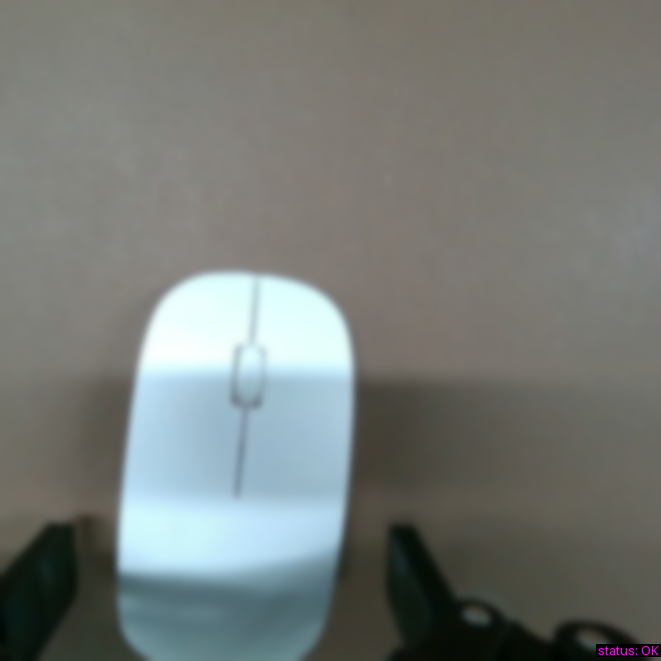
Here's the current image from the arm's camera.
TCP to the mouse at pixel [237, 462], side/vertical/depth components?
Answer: It needs 0.3 centimetres right, 3.1 centimetres up and 2.1 centimetres back.
